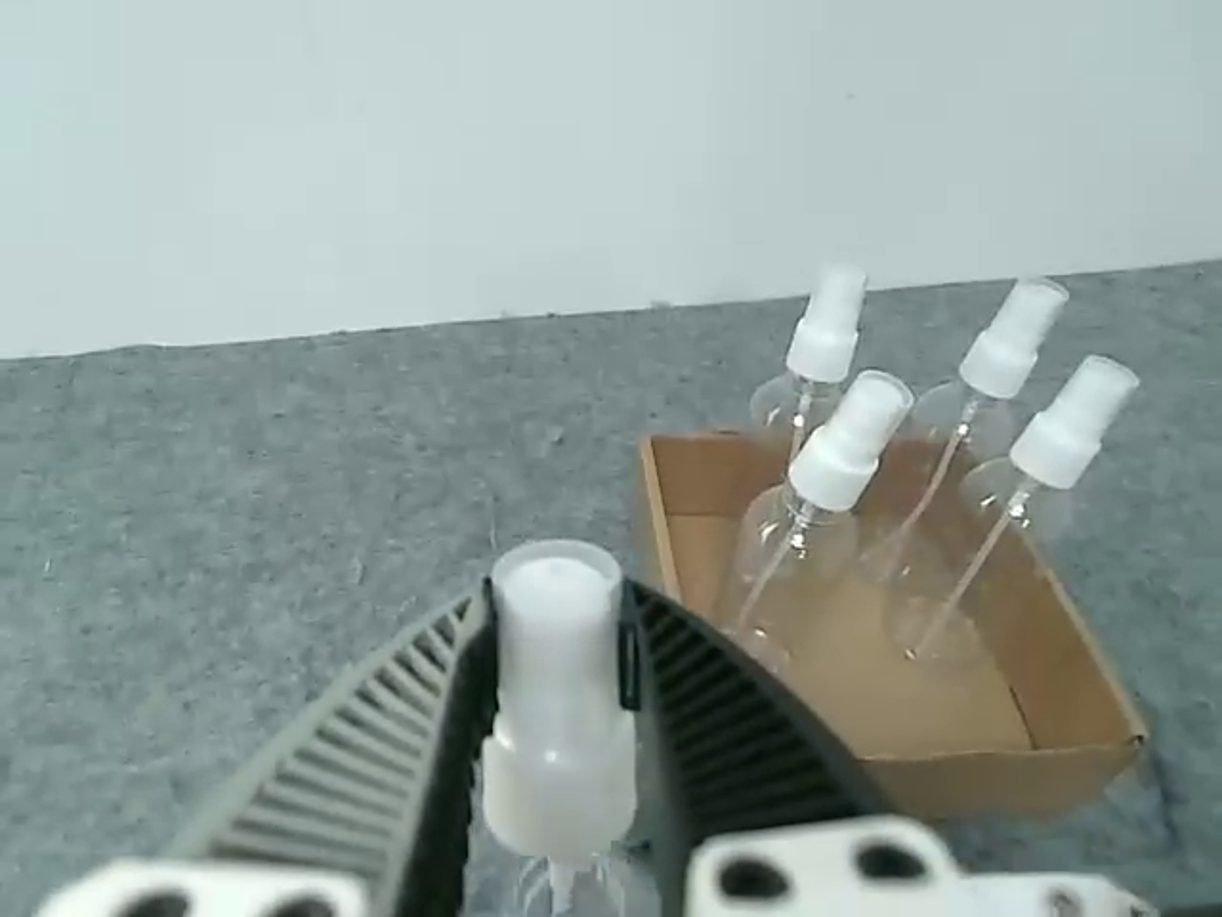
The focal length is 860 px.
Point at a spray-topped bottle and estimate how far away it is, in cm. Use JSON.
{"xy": [795, 402], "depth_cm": 33.4}
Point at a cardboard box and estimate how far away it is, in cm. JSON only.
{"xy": [1024, 730], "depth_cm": 34.3}
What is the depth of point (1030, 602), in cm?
34.5
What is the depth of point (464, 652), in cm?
10.7
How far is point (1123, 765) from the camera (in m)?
0.30
